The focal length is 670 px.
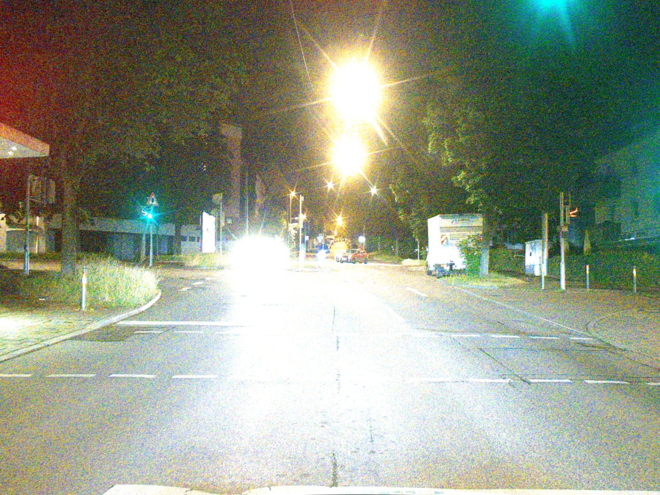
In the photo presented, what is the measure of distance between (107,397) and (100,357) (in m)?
2.50

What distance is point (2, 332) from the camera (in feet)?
36.2

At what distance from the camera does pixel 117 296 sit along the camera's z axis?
15.5 metres

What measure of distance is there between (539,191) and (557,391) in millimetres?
21583

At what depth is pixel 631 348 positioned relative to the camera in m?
10.4

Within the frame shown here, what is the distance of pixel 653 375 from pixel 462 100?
23.9 meters

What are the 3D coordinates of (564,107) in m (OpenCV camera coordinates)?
(9.02, -5.13, 25.30)

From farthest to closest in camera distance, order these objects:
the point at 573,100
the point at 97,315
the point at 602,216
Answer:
the point at 602,216 → the point at 573,100 → the point at 97,315

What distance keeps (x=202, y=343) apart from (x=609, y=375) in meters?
5.97

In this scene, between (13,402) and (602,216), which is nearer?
(13,402)

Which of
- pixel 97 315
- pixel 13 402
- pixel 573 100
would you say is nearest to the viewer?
pixel 13 402

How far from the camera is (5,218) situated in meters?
50.9

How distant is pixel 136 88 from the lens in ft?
55.8

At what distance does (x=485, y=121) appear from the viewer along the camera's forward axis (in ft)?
84.0

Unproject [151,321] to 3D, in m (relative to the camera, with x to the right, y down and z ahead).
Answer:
(-3.57, 1.42, 13.49)

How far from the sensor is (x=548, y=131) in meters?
26.3

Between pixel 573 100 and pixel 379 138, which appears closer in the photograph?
pixel 573 100

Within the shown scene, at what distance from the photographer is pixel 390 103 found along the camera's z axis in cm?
4430

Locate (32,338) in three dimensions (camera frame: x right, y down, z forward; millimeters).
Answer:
(-4608, 1349, 10548)

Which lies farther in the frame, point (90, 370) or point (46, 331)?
point (46, 331)

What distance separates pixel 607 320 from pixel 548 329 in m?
1.84

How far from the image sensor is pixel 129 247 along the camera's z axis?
207ft

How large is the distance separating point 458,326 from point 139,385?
24.7 feet
